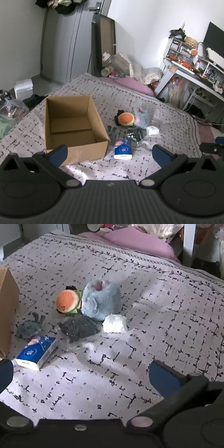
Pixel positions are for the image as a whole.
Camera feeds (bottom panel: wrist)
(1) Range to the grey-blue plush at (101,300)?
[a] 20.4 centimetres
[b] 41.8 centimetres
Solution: b
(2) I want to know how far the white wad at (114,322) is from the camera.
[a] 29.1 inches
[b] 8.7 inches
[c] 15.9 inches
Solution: c
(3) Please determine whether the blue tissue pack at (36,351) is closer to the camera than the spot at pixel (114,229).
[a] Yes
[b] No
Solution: a
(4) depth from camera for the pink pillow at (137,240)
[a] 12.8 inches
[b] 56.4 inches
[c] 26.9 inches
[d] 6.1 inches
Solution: c
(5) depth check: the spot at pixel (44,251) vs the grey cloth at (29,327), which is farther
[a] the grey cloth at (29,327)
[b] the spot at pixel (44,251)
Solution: b
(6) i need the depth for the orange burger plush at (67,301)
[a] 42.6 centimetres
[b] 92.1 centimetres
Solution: a
